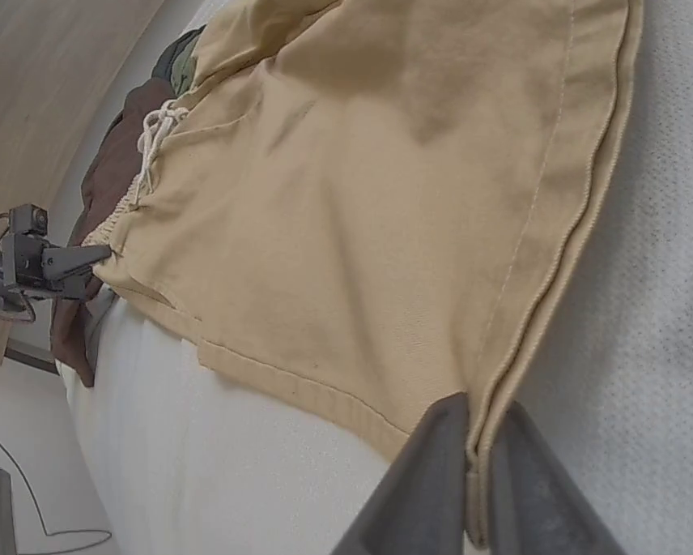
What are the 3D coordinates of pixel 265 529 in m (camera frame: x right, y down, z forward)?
(-0.037, 0.103, 0.170)

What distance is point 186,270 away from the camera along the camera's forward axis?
0.27 meters

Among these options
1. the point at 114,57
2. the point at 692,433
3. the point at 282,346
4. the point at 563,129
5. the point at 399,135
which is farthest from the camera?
the point at 114,57

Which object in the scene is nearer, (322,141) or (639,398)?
(639,398)

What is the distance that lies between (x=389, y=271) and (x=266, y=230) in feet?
0.27

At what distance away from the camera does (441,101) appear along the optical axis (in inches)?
5.28

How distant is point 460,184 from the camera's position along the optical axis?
123mm

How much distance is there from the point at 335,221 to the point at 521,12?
0.10 metres

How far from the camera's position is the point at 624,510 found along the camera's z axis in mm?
73

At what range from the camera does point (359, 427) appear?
138mm

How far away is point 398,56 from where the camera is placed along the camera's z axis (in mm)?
150

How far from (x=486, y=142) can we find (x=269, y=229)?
0.372 ft

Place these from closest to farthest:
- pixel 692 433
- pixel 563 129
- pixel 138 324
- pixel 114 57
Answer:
1. pixel 692 433
2. pixel 563 129
3. pixel 138 324
4. pixel 114 57

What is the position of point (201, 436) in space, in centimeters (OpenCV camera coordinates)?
(-8.0, 8.6, 23.2)

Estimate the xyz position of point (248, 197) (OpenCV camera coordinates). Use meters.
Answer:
(-0.052, -0.040, 0.224)

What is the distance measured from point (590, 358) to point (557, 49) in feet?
0.28

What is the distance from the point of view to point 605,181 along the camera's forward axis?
83 millimetres

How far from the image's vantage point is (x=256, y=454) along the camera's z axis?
18.6cm

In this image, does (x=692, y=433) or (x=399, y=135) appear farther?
(x=399, y=135)

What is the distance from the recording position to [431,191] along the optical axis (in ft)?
0.43

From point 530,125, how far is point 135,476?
13.70 inches

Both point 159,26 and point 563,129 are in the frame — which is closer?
point 563,129

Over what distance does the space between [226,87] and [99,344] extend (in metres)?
0.36
